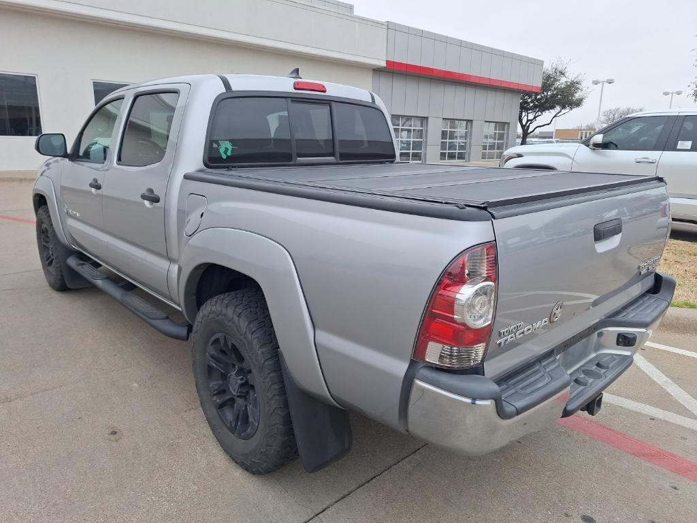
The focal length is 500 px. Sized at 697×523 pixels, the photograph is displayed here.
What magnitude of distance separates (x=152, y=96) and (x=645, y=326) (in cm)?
326

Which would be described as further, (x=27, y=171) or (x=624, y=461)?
(x=27, y=171)

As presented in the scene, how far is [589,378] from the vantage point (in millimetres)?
2287

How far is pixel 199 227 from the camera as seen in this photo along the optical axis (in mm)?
2627

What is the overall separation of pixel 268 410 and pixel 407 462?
875mm

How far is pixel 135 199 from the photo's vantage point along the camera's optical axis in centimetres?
326

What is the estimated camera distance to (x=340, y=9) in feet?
83.1

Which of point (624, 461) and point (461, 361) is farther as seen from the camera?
point (624, 461)

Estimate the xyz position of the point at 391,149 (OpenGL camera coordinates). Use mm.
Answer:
(374, 970, -4348)

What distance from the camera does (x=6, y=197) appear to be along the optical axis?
1205 centimetres

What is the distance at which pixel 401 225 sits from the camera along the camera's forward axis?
1.73 m

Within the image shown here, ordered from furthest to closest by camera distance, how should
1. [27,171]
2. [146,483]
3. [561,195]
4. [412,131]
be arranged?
[412,131], [27,171], [146,483], [561,195]

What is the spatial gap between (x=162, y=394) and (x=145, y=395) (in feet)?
0.34

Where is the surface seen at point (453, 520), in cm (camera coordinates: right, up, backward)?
(47, -115, -223)

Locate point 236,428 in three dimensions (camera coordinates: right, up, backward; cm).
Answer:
(-57, -85, -256)

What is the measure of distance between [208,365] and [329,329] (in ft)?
3.41

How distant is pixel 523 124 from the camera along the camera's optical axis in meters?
39.9

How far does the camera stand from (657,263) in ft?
9.21

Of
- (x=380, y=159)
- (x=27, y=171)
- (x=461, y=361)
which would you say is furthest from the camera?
(x=27, y=171)

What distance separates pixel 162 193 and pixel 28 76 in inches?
610

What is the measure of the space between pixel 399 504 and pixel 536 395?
0.93 meters

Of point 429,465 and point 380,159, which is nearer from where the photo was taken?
point 429,465

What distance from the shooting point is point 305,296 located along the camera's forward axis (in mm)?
2008
